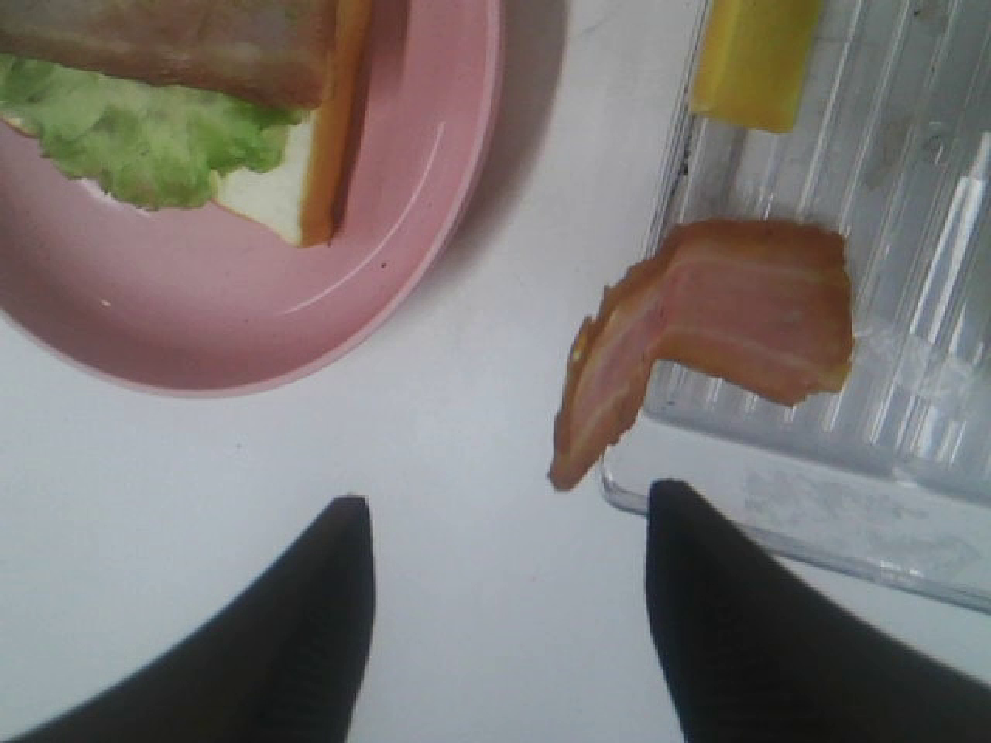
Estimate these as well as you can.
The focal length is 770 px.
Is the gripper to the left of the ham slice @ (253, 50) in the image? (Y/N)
N
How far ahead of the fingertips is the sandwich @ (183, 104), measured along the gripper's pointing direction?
~13.7 centimeters
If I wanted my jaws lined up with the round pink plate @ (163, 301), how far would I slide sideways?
11.0 centimeters to the left
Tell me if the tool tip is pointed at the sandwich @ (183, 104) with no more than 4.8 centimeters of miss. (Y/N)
N
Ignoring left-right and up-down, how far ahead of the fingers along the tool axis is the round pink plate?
~15.4 centimeters
